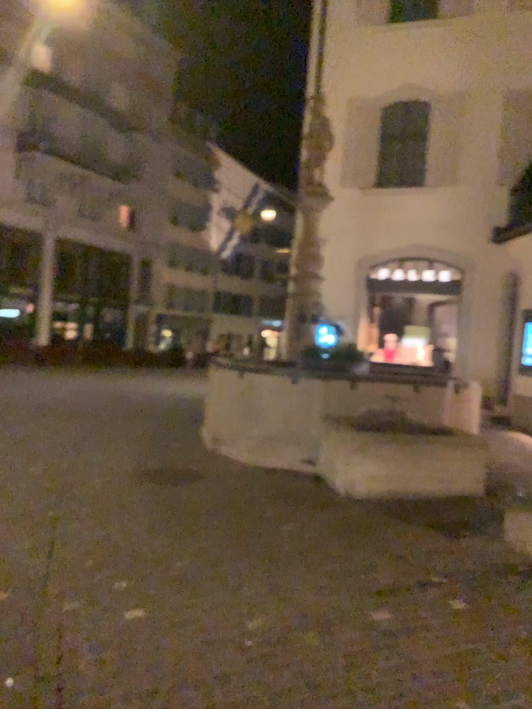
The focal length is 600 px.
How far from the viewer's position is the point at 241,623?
316 cm

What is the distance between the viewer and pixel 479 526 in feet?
16.1

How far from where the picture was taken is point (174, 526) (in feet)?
15.0

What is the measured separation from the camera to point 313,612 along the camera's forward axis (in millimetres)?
3320

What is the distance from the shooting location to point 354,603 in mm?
3443

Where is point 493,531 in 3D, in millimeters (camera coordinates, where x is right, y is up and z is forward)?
(1814, -1471, 4766)

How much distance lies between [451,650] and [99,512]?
9.27ft

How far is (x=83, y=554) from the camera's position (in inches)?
157

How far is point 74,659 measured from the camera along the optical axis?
110 inches

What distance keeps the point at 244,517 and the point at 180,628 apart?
1.77 metres

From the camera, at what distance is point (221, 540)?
436 centimetres

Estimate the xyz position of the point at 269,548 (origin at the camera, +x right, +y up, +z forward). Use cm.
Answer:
(3, -143, 424)

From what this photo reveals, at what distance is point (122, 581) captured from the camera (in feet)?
11.8

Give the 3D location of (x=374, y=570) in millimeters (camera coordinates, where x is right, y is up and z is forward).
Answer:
(716, -1468, 3934)
